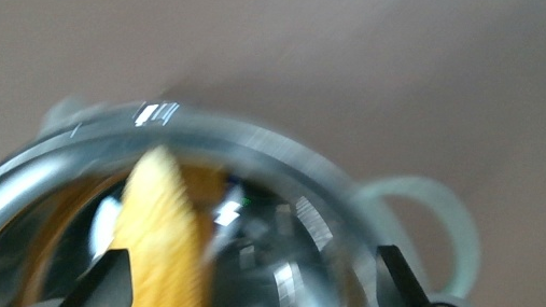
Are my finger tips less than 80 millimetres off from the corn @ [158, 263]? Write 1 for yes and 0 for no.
1
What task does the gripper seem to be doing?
Picking or placing food in a pot
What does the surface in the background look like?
It is a plain, brownish surface.
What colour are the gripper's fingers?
The gripper's fingers are black.
